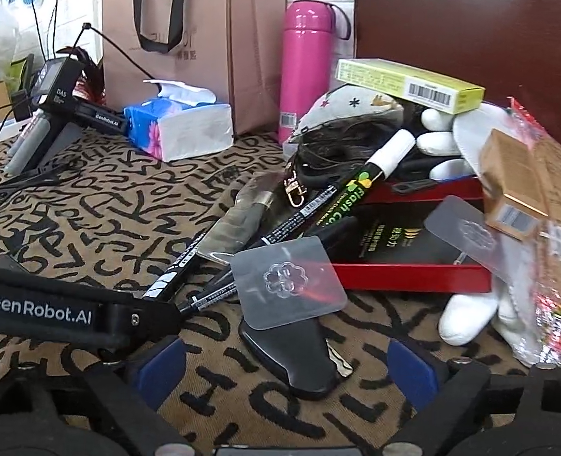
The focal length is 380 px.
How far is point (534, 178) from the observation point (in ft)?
0.66

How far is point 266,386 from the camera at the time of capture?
0.17 meters

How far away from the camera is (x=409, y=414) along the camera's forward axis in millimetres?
152

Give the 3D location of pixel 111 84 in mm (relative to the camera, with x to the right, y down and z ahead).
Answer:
(-301, -258, 612)

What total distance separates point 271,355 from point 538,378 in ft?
0.42

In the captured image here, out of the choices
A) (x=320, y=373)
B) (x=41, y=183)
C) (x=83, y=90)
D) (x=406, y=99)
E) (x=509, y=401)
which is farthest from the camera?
(x=83, y=90)

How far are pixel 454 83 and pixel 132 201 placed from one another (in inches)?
12.26

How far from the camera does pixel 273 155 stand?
0.45 m

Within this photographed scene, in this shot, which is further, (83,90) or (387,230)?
(83,90)

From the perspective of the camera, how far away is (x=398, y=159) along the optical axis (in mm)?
269

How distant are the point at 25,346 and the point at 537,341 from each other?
28.1 centimetres

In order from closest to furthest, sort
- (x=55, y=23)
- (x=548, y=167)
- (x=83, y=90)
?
(x=548, y=167) < (x=83, y=90) < (x=55, y=23)

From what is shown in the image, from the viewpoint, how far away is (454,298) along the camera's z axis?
19.0cm

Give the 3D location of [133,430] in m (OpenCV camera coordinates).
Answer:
(-0.027, 0.036, 0.059)

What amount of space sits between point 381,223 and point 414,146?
0.222ft

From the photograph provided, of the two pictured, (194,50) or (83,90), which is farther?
(83,90)

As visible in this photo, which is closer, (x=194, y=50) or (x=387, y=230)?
(x=387, y=230)

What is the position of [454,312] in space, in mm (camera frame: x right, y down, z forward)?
(90, 43, 182)

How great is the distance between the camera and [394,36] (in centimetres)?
41.3

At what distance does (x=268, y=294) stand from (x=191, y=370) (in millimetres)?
57

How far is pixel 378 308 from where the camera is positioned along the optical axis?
218 millimetres

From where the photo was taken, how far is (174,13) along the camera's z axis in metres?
0.47

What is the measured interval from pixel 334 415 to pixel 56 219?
306 mm
